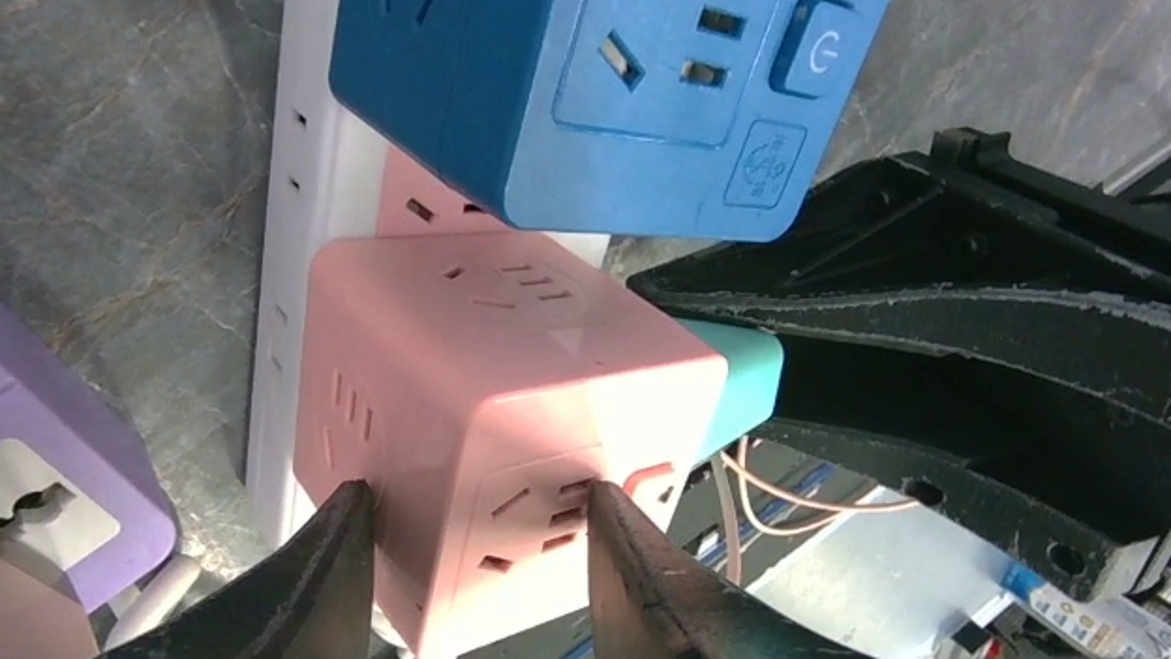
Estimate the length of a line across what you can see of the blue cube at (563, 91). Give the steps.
Actual span ≈ 7.7 cm
Edges: (334, 91), (849, 91)
Apparent span = 849 − 334 = 515 px
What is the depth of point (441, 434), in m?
0.120
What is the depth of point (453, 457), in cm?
11.9
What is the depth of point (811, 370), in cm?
22.1
